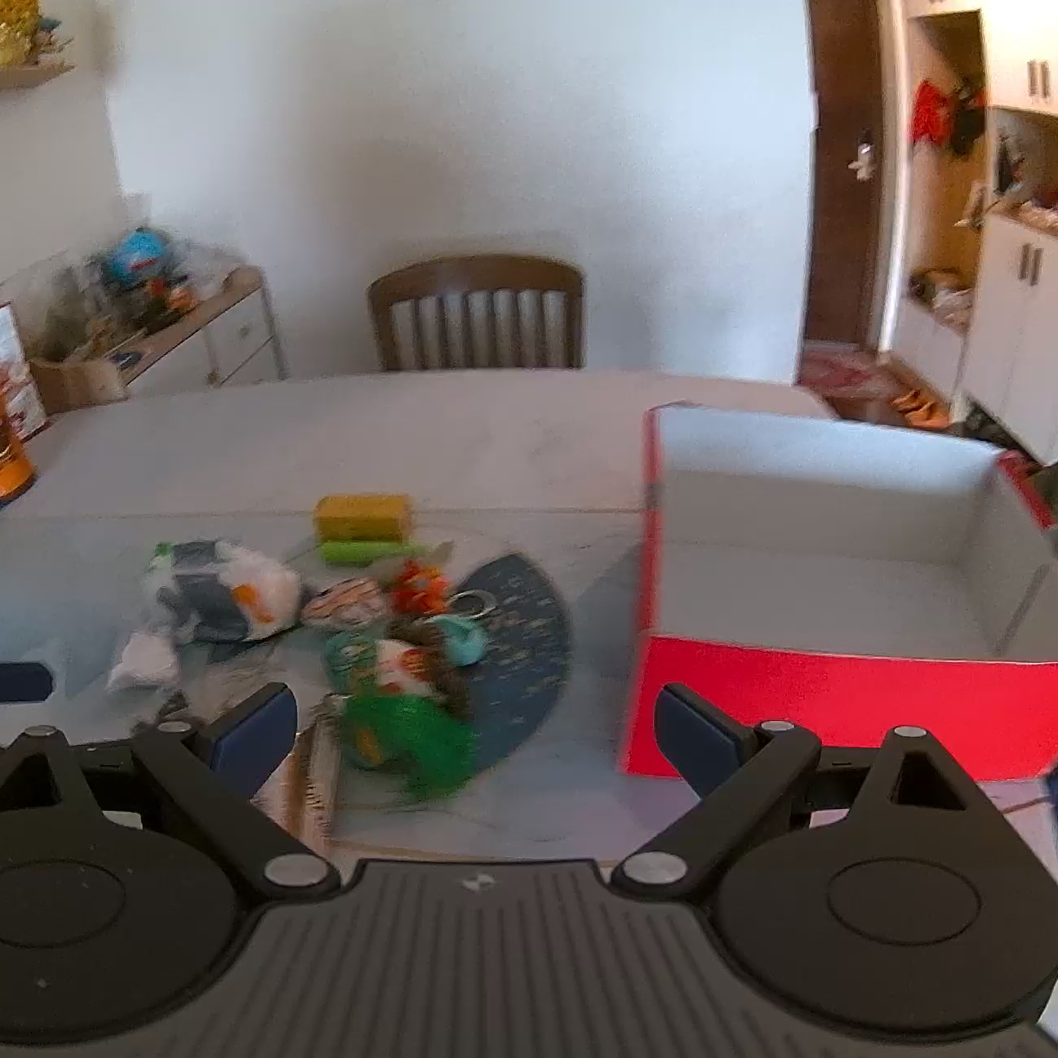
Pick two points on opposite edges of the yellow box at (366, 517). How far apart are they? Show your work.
Physical size ≈ 7.6 cm
Endpoints: (313, 517), (411, 517)
Size in pixels = 411 - 313 = 98 px
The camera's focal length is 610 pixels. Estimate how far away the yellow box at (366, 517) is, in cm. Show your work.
Distance = focal length × physical size / size in pixels = 610 × 7.6 / 98 = 47.3 cm
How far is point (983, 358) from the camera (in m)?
1.731
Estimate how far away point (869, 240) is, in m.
2.332
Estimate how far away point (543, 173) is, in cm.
112.0
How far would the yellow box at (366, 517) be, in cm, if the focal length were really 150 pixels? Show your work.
Distance = focal length × physical size / size in pixels = 150 × 7.6 / 98 = 11.6 cm
